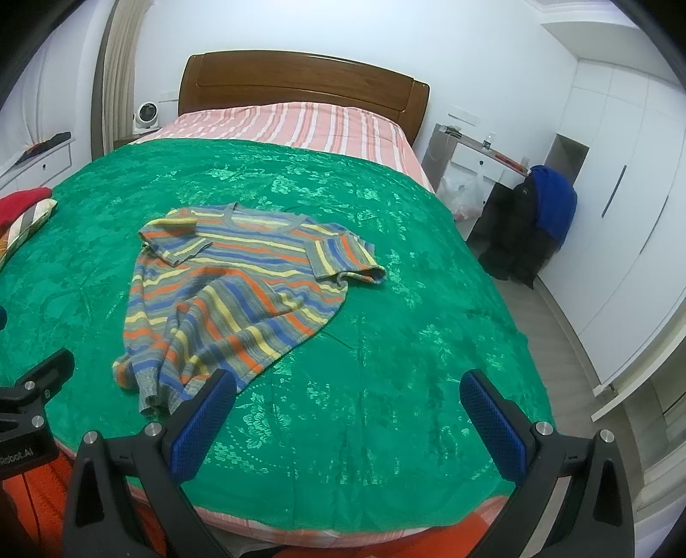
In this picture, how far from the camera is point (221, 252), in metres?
0.410 metres
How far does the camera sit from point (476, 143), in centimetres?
154.9 centimetres
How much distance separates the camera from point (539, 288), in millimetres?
1752 millimetres
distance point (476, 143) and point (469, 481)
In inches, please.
80.6 inches
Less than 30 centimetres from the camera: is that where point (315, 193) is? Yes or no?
no
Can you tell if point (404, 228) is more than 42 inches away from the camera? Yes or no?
no
